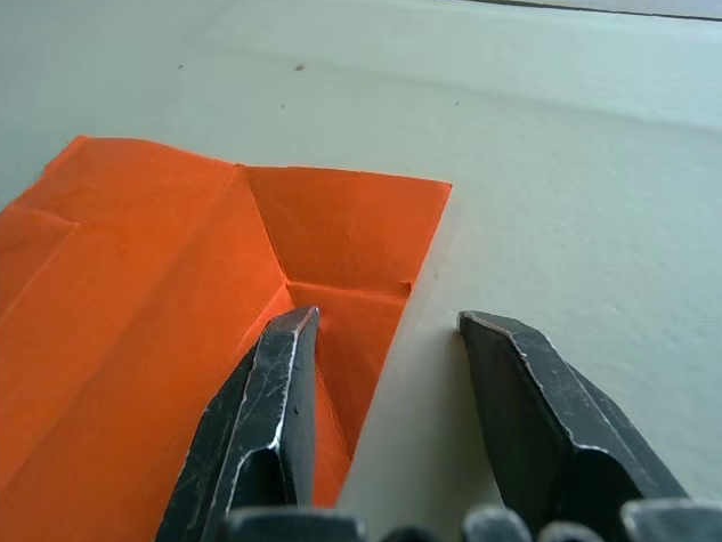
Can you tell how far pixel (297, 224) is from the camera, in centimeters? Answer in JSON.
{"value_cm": 12.3}
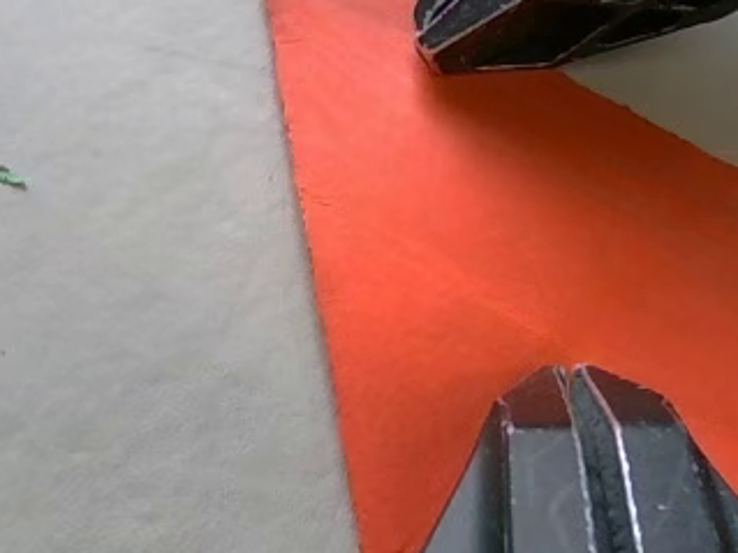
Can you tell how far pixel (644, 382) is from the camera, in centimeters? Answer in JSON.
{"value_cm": 10.2}
